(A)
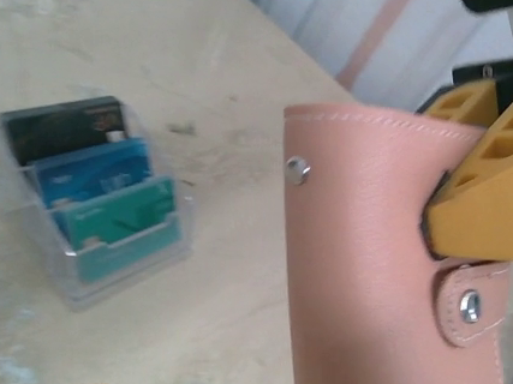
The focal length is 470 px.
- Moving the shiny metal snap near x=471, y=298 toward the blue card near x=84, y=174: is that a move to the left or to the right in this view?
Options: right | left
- left
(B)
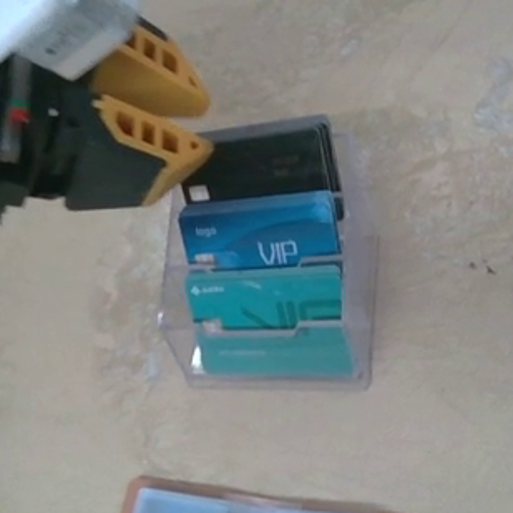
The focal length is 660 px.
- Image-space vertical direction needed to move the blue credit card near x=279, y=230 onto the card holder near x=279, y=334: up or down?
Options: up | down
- down
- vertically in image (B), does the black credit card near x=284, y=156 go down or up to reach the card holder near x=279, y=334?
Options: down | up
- down
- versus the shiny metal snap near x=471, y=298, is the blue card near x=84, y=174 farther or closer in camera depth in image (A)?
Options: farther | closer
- farther
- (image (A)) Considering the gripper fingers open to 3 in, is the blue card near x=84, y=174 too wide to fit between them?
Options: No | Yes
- No
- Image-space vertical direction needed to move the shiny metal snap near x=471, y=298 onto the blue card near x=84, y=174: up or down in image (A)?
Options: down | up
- up
